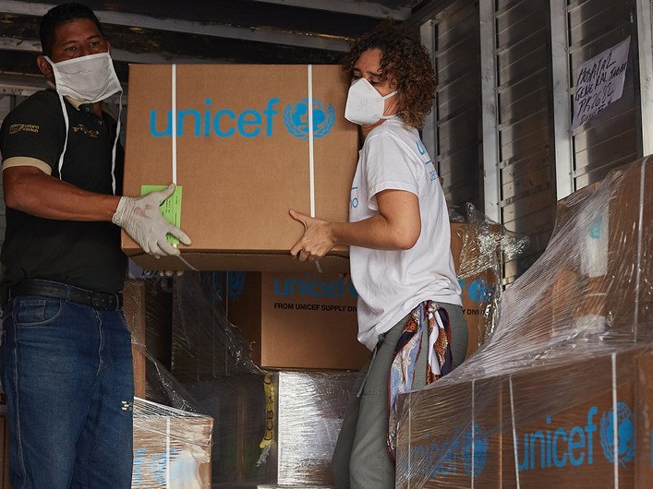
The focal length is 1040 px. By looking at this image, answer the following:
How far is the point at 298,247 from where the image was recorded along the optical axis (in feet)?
9.70

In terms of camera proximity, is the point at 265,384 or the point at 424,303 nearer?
the point at 424,303

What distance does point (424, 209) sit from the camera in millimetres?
2918

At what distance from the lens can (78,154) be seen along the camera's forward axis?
3.18 metres

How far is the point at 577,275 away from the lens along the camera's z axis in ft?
7.61

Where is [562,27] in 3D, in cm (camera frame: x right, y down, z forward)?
(91, -84, 398)

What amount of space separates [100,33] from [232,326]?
130 centimetres

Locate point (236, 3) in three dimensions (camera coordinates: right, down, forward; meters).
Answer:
(-0.42, -1.14, 4.92)

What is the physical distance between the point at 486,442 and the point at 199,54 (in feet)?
12.0

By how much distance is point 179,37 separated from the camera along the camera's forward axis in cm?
527

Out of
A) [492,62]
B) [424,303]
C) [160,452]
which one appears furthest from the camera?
[492,62]

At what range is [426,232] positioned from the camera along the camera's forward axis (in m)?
2.90

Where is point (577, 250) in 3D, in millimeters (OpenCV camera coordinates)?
(571, 14, 2342)

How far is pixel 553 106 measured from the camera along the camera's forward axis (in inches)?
155

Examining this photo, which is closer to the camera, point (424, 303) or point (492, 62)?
point (424, 303)

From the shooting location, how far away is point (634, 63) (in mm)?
3474

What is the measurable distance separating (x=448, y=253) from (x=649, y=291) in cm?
94

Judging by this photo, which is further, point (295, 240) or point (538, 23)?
point (538, 23)

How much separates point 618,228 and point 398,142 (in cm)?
81

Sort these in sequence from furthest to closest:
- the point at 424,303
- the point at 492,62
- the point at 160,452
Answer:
the point at 492,62 → the point at 160,452 → the point at 424,303

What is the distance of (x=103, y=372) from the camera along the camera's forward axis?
10.1 ft

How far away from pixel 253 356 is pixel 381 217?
132 centimetres

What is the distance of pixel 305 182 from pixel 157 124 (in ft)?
1.60
